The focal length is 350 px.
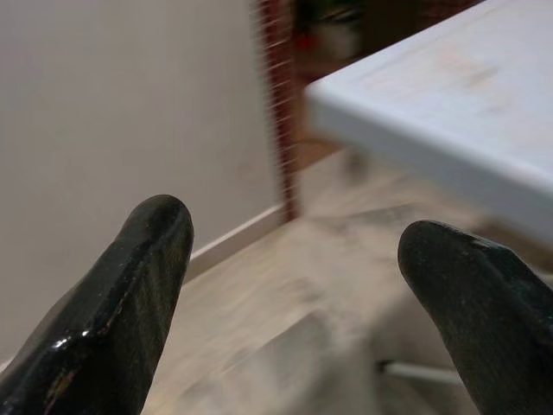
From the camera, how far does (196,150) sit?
2.857 feet

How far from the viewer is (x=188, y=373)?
34.13 inches

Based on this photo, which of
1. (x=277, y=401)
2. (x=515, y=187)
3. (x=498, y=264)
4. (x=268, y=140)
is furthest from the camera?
(x=268, y=140)

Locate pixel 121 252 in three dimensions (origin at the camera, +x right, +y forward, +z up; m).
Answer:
(-0.031, 0.070, -0.009)

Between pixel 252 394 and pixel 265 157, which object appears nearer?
pixel 252 394

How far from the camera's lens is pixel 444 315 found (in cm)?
8.2

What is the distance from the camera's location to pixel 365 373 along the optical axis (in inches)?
32.80

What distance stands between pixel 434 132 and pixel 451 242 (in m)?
0.216

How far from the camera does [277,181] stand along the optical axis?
109.1 centimetres

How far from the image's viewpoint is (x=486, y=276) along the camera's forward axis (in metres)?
0.069

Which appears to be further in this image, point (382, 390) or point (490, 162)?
point (382, 390)

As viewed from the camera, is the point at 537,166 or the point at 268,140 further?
the point at 268,140

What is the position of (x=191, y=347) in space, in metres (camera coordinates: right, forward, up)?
(-0.221, 0.910, -0.369)

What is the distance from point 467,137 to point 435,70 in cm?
12.8

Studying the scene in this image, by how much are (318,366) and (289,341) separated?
94mm

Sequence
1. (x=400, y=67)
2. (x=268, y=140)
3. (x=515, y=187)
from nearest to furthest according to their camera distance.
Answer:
(x=515, y=187), (x=400, y=67), (x=268, y=140)

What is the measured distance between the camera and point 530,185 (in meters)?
0.218

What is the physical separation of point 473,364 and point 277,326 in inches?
35.54

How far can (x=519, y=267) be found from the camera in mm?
68

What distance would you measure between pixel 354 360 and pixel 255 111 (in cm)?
67.8

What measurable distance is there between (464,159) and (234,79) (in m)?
0.702

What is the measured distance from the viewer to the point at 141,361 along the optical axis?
0.222 ft

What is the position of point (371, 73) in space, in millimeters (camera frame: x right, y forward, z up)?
(99, 364, 140)
